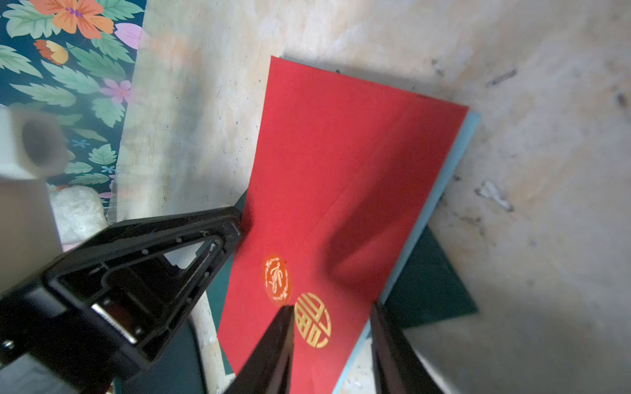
Of the round orange seal at 276,278 and the gold emblem at 313,321, which is nearer to your fingertips? Tell me briefly. -> That's the gold emblem.
